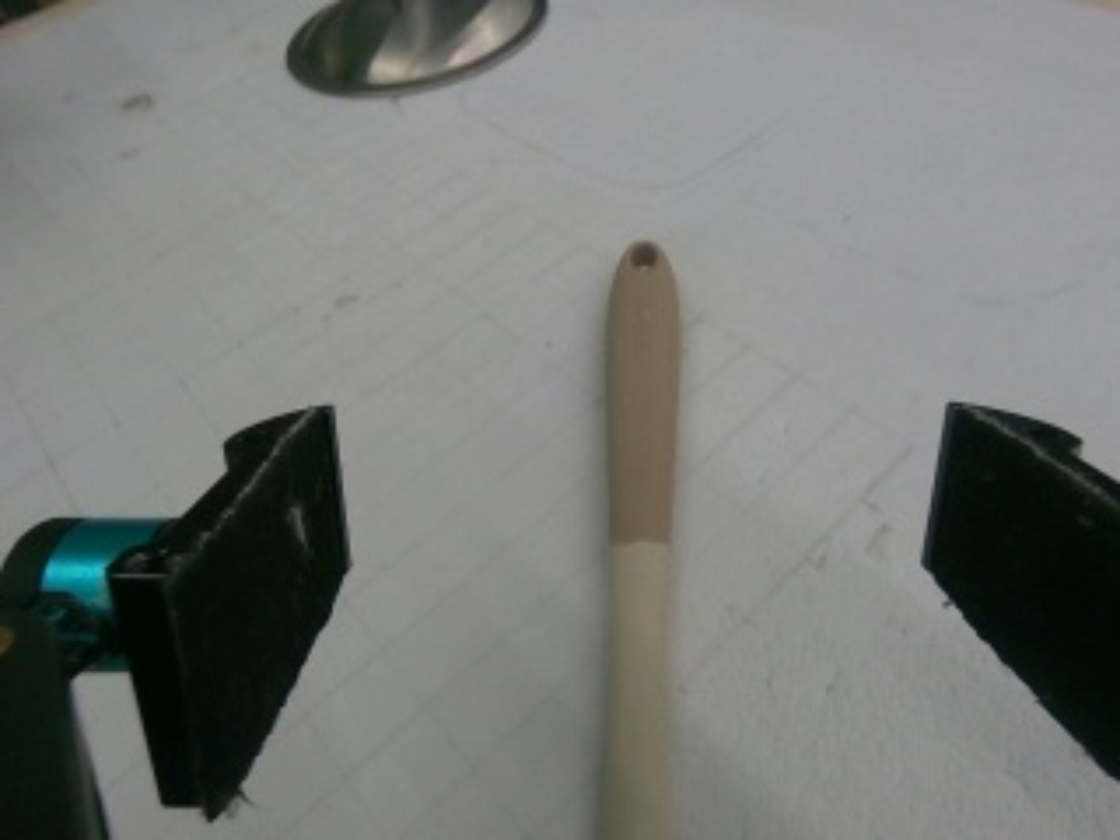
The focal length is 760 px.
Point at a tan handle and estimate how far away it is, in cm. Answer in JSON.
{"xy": [645, 302], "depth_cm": 24.2}
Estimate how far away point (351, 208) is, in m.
0.322
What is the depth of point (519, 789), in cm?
17.0
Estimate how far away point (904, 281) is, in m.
0.251
